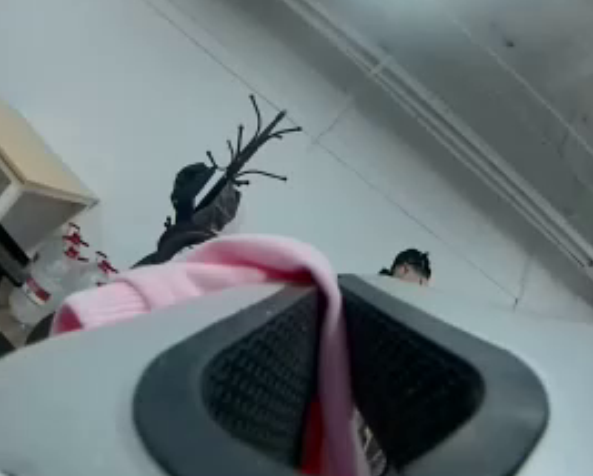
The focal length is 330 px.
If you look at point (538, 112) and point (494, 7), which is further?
point (538, 112)

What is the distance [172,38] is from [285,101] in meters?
1.101

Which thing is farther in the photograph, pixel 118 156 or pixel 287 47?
pixel 287 47

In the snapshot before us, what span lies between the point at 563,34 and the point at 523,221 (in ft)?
6.312

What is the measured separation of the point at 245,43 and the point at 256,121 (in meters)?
0.717

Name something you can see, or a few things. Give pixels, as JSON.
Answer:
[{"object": "pink garment", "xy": [200, 276]}]

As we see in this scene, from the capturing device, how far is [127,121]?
2.313m

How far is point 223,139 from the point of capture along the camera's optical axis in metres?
2.484

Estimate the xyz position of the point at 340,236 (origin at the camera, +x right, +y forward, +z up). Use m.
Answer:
(0.347, 2.701, 0.001)

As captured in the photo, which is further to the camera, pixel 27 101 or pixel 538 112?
pixel 538 112

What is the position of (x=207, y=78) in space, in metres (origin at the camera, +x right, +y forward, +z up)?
(-0.743, 2.431, 1.222)

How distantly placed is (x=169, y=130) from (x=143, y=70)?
0.558m

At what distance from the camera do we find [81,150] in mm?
2247

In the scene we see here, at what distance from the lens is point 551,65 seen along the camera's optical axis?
87.25 inches

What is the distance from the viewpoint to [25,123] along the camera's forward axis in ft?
6.594

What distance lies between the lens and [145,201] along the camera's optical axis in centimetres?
237.6

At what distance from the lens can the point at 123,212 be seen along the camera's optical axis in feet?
7.695

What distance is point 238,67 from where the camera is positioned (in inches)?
97.62
